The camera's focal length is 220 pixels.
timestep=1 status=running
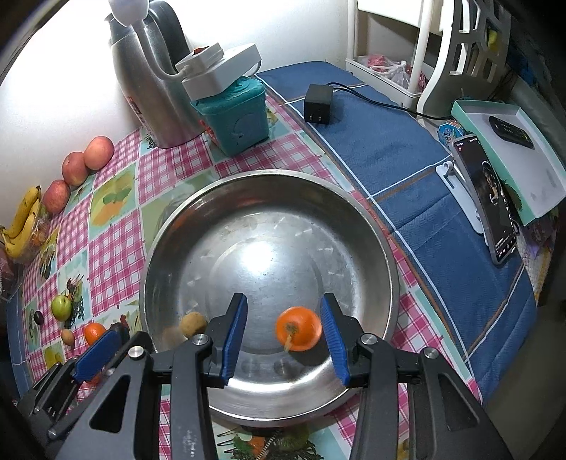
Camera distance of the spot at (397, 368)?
approx. 6.1 cm
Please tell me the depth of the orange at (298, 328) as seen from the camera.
approx. 14.9 cm
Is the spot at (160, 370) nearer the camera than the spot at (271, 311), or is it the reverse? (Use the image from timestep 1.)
the spot at (160, 370)
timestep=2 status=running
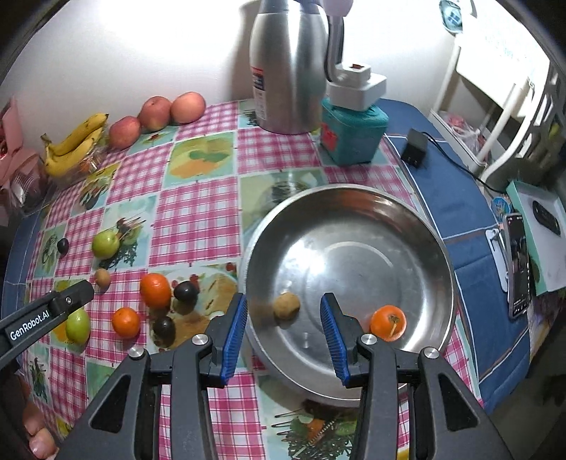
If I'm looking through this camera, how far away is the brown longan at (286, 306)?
approx. 19.4 cm
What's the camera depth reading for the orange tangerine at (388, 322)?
approx. 17.2 cm
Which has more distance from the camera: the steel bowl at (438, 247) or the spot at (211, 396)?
the steel bowl at (438, 247)
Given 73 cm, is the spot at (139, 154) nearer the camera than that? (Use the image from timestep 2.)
yep
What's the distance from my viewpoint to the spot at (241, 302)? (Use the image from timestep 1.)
approx. 10.8 cm
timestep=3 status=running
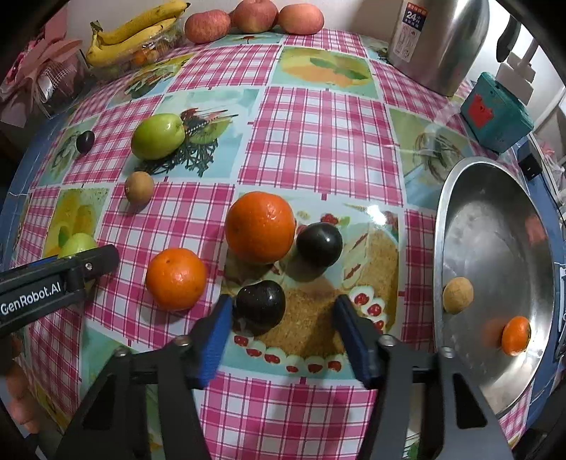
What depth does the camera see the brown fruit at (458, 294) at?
approx. 10.4 cm
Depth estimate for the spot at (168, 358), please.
approx. 6.2 cm
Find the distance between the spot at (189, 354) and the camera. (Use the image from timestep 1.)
approx. 6.7 cm
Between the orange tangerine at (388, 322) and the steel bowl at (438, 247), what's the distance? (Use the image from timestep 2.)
approx. 11.2 cm
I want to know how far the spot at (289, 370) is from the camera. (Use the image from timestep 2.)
approx. 16.4 cm
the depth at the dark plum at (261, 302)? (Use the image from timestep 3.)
approx. 10.7 cm
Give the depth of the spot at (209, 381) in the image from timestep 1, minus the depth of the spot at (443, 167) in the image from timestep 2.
-24.6 cm
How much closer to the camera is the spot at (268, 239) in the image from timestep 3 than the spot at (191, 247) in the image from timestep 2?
14.1 cm
